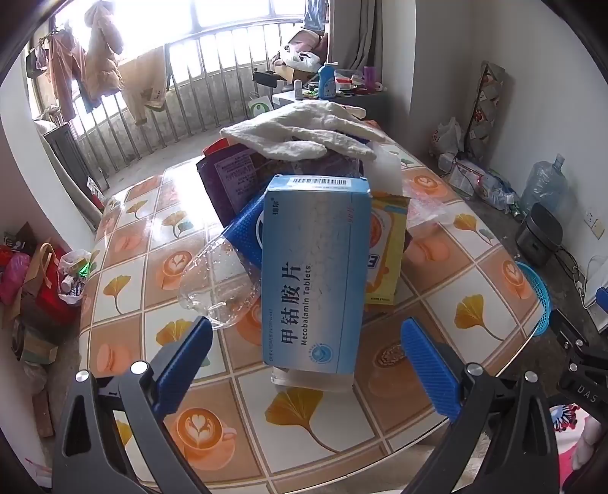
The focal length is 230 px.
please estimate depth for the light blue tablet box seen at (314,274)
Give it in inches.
6.2 inches
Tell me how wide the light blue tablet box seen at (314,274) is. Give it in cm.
7.2 centimetres
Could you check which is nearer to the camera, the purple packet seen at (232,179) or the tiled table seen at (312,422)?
The tiled table
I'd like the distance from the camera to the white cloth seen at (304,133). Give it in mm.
191 millimetres
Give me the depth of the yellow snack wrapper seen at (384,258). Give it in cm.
20.4 centimetres
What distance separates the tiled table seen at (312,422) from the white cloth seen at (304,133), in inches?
9.7 inches
